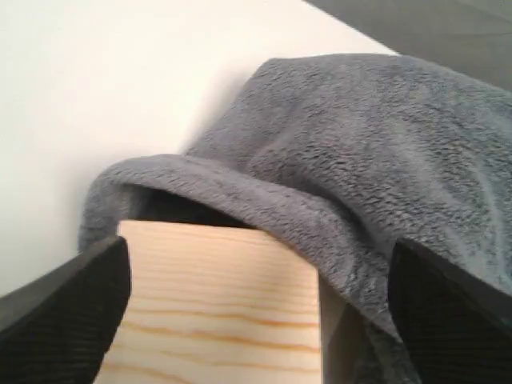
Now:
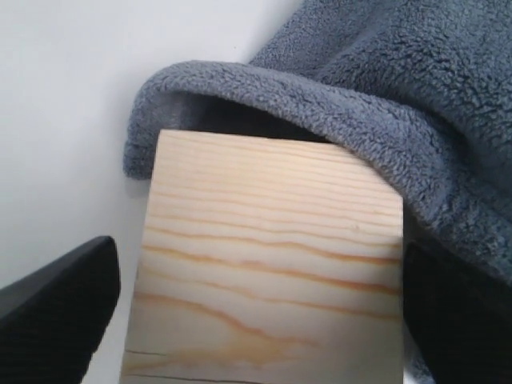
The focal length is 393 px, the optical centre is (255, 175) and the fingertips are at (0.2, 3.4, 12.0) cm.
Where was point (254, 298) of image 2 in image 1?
[202, 362]
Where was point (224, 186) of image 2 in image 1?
[175, 268]
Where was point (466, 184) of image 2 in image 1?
[365, 257]
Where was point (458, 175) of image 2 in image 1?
[359, 250]
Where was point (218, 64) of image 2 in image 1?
[164, 163]
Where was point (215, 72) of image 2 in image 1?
[162, 171]
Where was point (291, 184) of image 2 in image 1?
[233, 262]
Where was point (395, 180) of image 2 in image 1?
[312, 259]
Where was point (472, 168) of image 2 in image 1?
[368, 244]
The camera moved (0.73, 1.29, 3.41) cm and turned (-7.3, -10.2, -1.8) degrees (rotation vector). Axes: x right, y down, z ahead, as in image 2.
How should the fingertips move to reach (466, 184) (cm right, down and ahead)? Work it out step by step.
Match in image 1: (365, 257)
Lens distortion: small
With the camera's turn undone = (365, 257) rotated by (7.3, 10.2, 1.8) degrees = (440, 214)
Parallax in y = 214 - 184 = 30 px
Pixels from centre = 214 - 175 = 39 px
Depth = (focal length * move down - pixels from centre * move ahead) / parallax = (393 * 1.29 - 39 * 3.41) / 30 = (506.97 - 132.99) / 30 = 373.98 / 30 = 12.5 cm
Right of the camera = (x - centre x) * depth / focal length = (466 - 255) * 12.5 / 393 = 6.7 cm
Down from the camera = (y - centre y) * depth / focal length = (184 - 175) * 12.5 / 393 = 0.3 cm
Offset = (right, down, depth) - fingertips = (6.7, 0.3, 12.5) - (0.2, 3.4, 12.0) = (6.5, -3.1, 0.5) cm
Between the fingers? no
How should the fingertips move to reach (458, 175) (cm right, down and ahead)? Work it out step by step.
Match in image 1: (359, 250)
Lens distortion: small
With the camera's turn undone = (359, 250) rotated by (7.3, 10.2, 1.8) degrees = (434, 207)
Parallax in y = 207 - 175 = 32 px
Pixels from centre = 207 - 175 = 32 px
Depth = (focal length * move down - pixels from centre * move ahead) / parallax = (393 * 1.29 - 32 * 3.41) / 32 = (506.97 - 109.12) / 32 = 397.85 / 32 = 12.4 cm
Right of the camera = (x - centre x) * depth / focal length = (458 - 255) * 12.4 / 393 = 6.4 cm
Down from the camera = (y - centre y) * depth / focal length = (175 - 175) * 12.4 / 393 = 0.0 cm
Offset = (right, down, depth) - fingertips = (6.4, 0.0, 12.4) - (0.2, 3.4, 12.0) = (6.2, -3.4, 0.4) cm
Between the fingers? no
